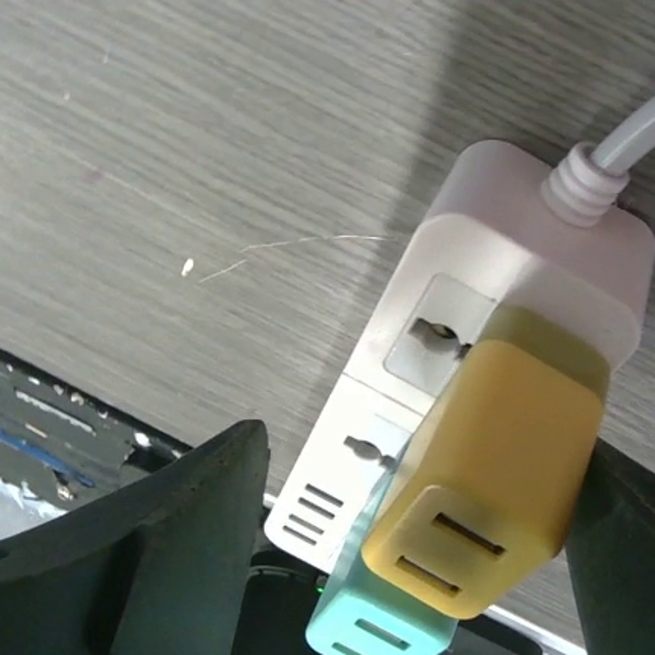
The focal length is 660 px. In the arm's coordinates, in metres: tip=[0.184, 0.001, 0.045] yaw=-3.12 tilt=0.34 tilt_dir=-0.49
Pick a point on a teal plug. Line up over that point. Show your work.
Teal plug: pixel (397, 628)
Going straight down, the gripper lands at: (417, 407)
Offset right in the picture ~ 0.007 m, ignoring height (the point only appears left of the landing spot because of the viewpoint)
Offset up in the picture ~ -0.031 m
Picture right, in the arm's axes = (cos(yaw), sin(yaw)) = (cos(-3.12), sin(-3.12)) = (-1.000, -0.022)
Picture up, in the arm's axes = (-sin(yaw), cos(yaw)) = (0.022, -1.000)
Move = offset right * picture right + offset up * picture up = 0.007 * (-1.000, -0.022) + (-0.031) * (0.022, -1.000) = (-0.008, 0.031) m
Target = tip + move = (0.184, 0.001) + (-0.008, 0.031) = (0.176, 0.032) m
Distance to move = sqrt((-0.008)**2 + 0.031**2) = 0.032 m
Already lined up (within 0.02 m)? 0.032 >= 0.02, so no
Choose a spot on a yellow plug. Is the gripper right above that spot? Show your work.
Yellow plug: pixel (468, 529)
Going straight down, the gripper lands at: (417, 407)
Offset right in the picture ~ 0.021 m
Offset up in the picture ~ 0.020 m, ignoring height (the point only appears below the landing spot because of the viewpoint)
Picture right, in the arm's axes = (cos(yaw), sin(yaw)) = (cos(-3.12), sin(-3.12)) = (-1.000, -0.022)
Picture up, in the arm's axes = (-sin(yaw), cos(yaw)) = (0.022, -1.000)
Move = offset right * picture right + offset up * picture up = 0.021 * (-1.000, -0.022) + 0.020 * (0.022, -1.000) = (-0.021, -0.020) m
Target = tip + move = (0.184, 0.001) + (-0.021, -0.020) = (0.163, -0.019) m
Distance to move = sqrt((-0.021)**2 + (-0.020)**2) = 0.029 m
Lined up (within 0.02 m)? 0.029 >= 0.02, so no
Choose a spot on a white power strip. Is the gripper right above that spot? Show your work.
White power strip: pixel (496, 251)
Going straight down, the gripper lands at: (417, 407)
Offset right in the picture ~ 0.015 m
Offset up in the picture ~ 0.047 m
Picture right, in the arm's axes = (cos(yaw), sin(yaw)) = (cos(-3.12), sin(-3.12)) = (-1.000, -0.022)
Picture up, in the arm's axes = (-sin(yaw), cos(yaw)) = (0.022, -1.000)
Move = offset right * picture right + offset up * picture up = 0.015 * (-1.000, -0.022) + 0.047 * (0.022, -1.000) = (-0.014, -0.047) m
Target = tip + move = (0.184, 0.001) + (-0.014, -0.047) = (0.170, -0.046) m
Distance to move = sqrt((-0.014)**2 + (-0.047)**2) = 0.049 m
Lined up (within 0.02 m)? 0.049 >= 0.02, so no
